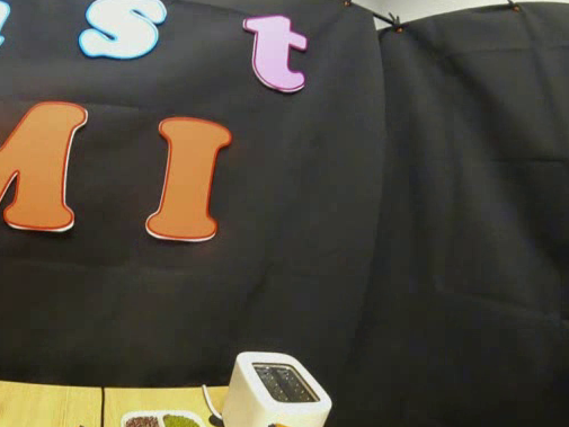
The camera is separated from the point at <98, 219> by 23.1 in.
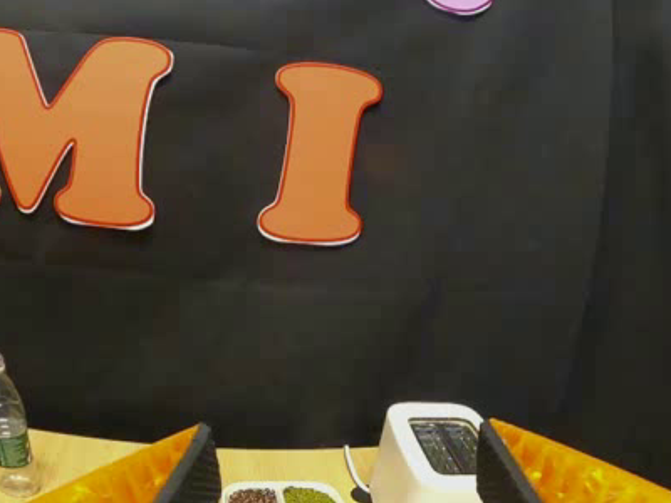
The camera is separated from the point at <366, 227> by 28.7 in.
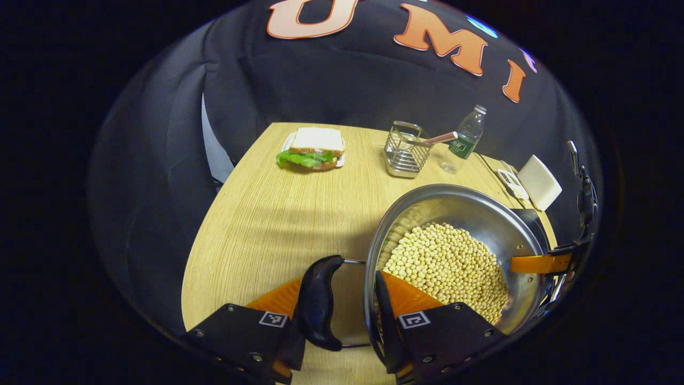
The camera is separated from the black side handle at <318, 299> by 3.4 in.
